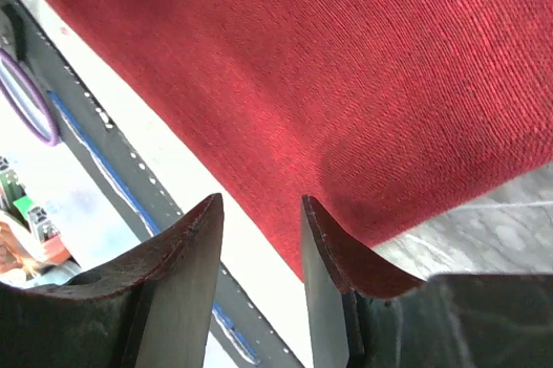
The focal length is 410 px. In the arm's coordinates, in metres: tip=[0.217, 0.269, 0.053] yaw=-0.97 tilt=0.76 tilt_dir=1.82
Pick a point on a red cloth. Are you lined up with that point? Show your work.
Red cloth: pixel (384, 62)
Spot straight below the gripper: (315, 164)
Error right in the picture ≈ 0.023 m
Error up in the picture ≈ 0.051 m
Picture right, in the arm's axes = (cos(yaw), sin(yaw)) = (cos(-0.97), sin(-0.97)) = (0.565, -0.825)
Picture up, in the arm's axes = (-sin(yaw), cos(yaw)) = (0.825, 0.565)
Move = error right · picture right + error up · picture up = 0.023 · (0.565, -0.825) + 0.051 · (0.825, 0.565) = (0.055, 0.010) m
Goal = tip + move = (0.217, 0.269) + (0.055, 0.010) = (0.272, 0.279) m
Distance to move = √(0.055² + 0.010²) = 0.056 m
Lined up (within 0.02 m)? 0.056 ≥ 0.02, so no
